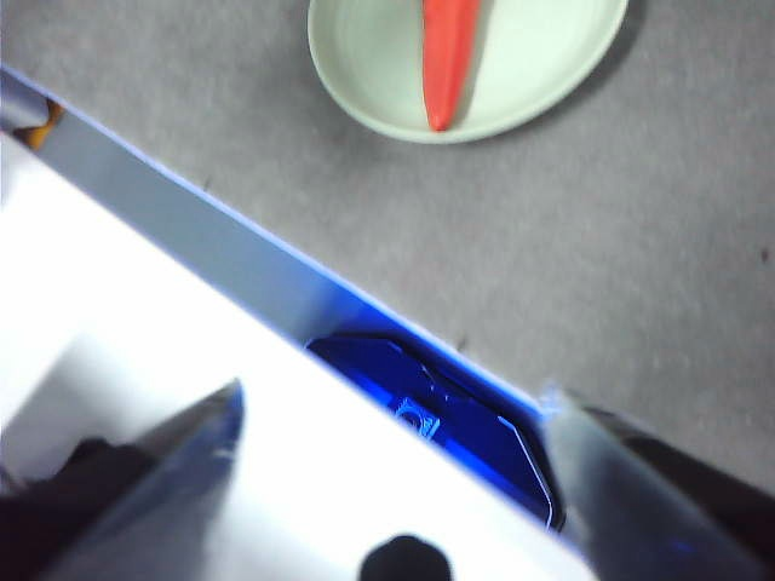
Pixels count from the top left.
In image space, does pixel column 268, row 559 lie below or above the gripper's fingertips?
In the photo, pixel column 268, row 559 is below the gripper's fingertips.
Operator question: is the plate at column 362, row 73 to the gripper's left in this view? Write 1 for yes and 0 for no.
1
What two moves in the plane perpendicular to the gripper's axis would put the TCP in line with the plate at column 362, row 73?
The gripper should go 0.9 in left and 2.9 in up.
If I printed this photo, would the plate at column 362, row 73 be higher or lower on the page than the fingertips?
The plate at column 362, row 73 is higher in the photo.
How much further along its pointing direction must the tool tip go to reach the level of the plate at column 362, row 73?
11.2 in ahead.
